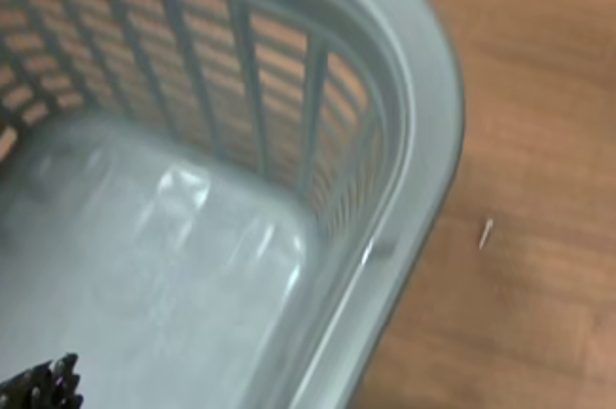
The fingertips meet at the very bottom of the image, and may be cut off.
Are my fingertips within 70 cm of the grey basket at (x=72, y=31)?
yes
